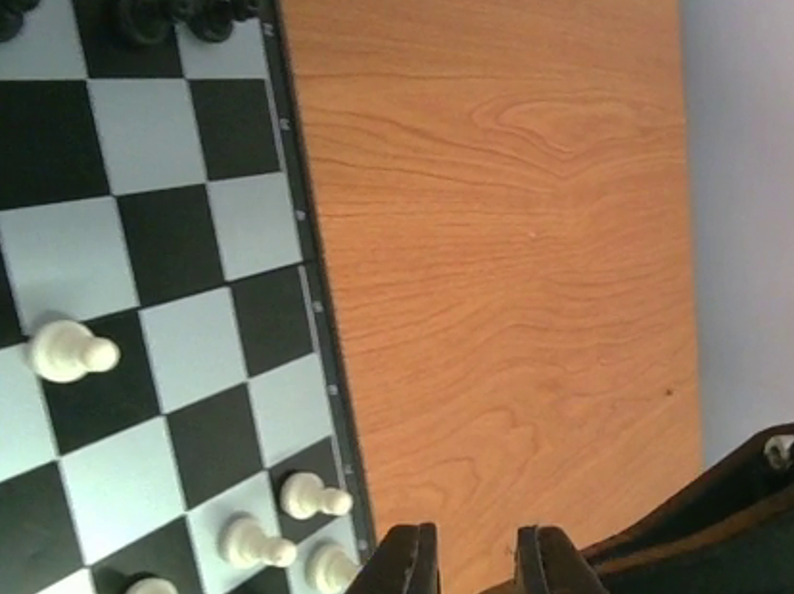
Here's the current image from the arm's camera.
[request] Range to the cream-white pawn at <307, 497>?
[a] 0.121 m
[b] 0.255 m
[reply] [b]
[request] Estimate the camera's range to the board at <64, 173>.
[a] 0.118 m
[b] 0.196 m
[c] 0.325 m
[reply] [b]
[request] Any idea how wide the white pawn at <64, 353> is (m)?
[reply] 0.015 m
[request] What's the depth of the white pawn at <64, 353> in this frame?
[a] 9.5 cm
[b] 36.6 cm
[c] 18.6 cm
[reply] [c]
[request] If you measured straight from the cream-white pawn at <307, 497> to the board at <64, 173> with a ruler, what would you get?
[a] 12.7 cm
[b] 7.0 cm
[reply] [a]
